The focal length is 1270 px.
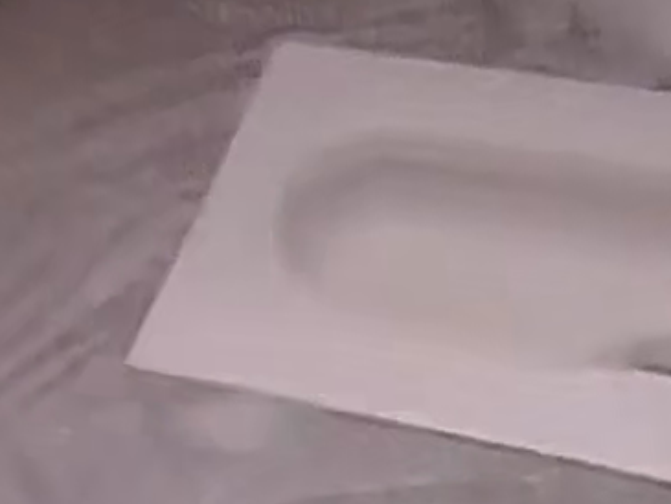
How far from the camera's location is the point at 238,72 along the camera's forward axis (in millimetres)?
1150

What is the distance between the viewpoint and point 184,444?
0.89 metres

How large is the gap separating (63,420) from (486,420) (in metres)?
0.30

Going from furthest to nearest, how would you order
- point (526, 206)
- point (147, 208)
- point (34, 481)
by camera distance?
point (526, 206)
point (147, 208)
point (34, 481)

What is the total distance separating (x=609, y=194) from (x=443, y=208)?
0.17 metres

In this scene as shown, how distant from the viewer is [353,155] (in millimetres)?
1206

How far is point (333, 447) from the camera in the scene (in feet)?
2.96

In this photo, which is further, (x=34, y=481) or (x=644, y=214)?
(x=644, y=214)

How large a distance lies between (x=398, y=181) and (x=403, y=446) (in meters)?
0.39

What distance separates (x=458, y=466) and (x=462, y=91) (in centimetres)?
47.6

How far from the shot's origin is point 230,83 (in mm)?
1143

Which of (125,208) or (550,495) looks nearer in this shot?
(550,495)

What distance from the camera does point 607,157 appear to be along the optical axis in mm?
1180

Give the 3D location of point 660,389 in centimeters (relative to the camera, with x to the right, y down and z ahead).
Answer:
(23.4, 9.8, 91.9)

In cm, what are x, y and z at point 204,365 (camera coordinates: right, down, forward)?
(-10.0, 8.6, 96.6)

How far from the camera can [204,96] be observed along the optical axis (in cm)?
112.4

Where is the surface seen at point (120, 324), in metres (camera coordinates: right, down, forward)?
(-0.164, 0.055, 0.962)

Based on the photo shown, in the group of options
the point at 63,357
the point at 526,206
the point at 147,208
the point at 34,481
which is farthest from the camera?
the point at 526,206

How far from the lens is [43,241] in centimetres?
114.4

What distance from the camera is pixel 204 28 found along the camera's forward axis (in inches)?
46.51

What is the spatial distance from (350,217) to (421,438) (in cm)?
39.4

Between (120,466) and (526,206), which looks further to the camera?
(526,206)

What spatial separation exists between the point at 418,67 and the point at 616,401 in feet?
1.52
